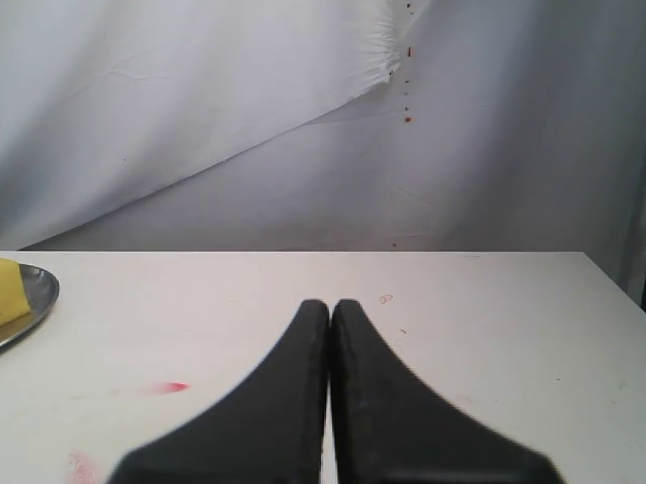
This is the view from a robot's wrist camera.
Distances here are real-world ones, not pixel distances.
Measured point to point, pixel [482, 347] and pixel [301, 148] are 0.486 metres apart.
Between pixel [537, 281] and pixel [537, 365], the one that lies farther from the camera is pixel [537, 281].
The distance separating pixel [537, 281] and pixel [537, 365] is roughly 0.173 metres.
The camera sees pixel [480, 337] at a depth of 0.520 metres.
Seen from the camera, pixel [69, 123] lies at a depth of 0.854 metres.
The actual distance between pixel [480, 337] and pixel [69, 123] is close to 0.738 metres.
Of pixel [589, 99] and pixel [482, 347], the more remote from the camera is pixel [589, 99].
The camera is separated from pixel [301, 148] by 0.863 metres.
